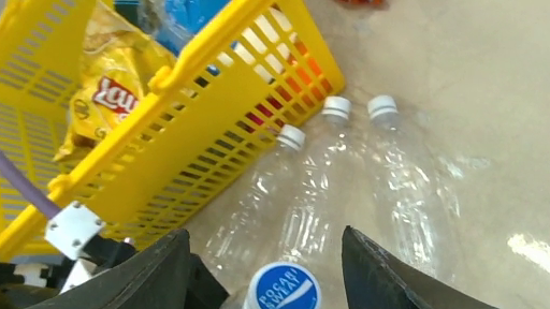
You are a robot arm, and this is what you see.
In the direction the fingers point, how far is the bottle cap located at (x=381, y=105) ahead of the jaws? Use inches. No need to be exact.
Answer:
11 in.
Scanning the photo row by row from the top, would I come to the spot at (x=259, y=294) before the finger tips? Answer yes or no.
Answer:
No.
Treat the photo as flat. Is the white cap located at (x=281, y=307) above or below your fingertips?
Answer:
Below.
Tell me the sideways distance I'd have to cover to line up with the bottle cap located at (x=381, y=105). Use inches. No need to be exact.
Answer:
Right: 5 in.
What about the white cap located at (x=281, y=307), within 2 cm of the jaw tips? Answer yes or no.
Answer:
No.
